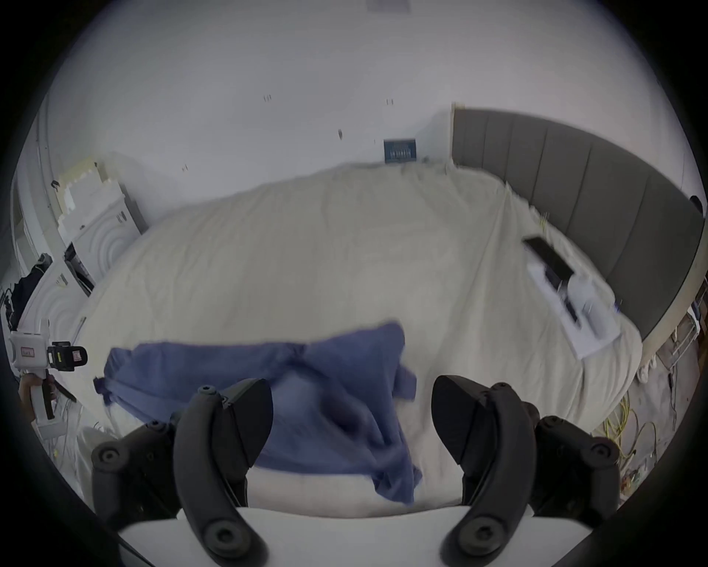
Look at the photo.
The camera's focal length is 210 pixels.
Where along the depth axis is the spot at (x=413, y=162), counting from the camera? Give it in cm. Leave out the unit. 101.8
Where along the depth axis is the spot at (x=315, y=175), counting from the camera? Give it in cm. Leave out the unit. 90.9
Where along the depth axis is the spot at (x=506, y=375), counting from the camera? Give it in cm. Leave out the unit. 21.9
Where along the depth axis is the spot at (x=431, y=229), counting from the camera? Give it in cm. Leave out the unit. 45.4
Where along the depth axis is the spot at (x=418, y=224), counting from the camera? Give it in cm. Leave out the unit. 47.0
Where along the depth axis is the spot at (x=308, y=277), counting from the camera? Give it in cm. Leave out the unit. 39.5
